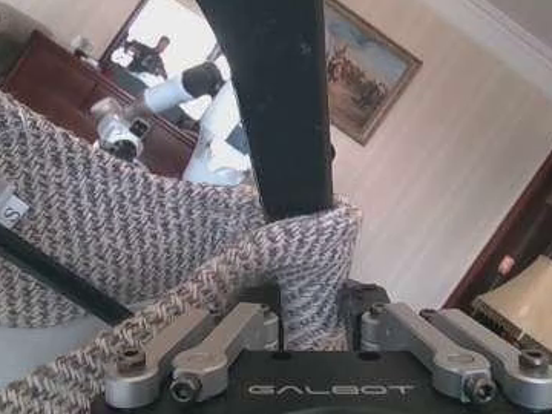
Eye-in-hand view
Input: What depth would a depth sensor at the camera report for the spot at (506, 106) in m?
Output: I'd say 3.6 m.
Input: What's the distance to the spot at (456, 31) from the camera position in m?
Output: About 3.5 m.
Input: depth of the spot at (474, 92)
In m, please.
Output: Roughly 3.6 m.
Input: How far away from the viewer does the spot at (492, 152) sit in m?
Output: Close to 3.6 m.
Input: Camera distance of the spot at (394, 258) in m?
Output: 3.7 m, roughly.
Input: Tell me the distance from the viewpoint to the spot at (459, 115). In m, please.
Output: The spot at (459, 115) sits about 3.6 m away.
